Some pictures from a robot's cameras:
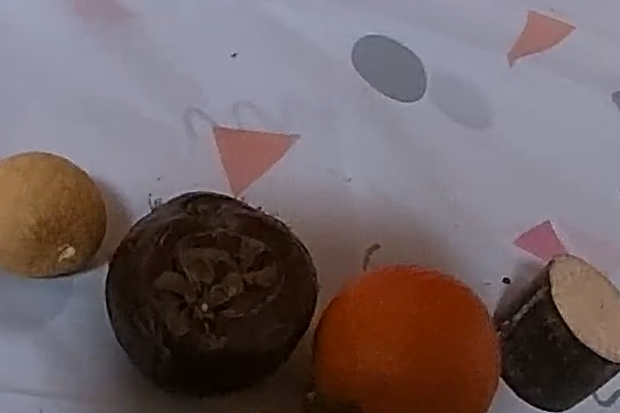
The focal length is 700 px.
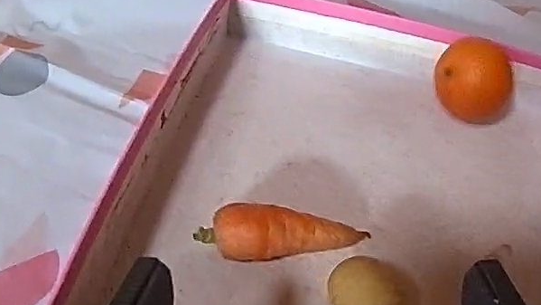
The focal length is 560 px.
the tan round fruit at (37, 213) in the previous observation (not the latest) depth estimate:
12.6 cm
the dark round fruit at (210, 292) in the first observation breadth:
4.0 cm
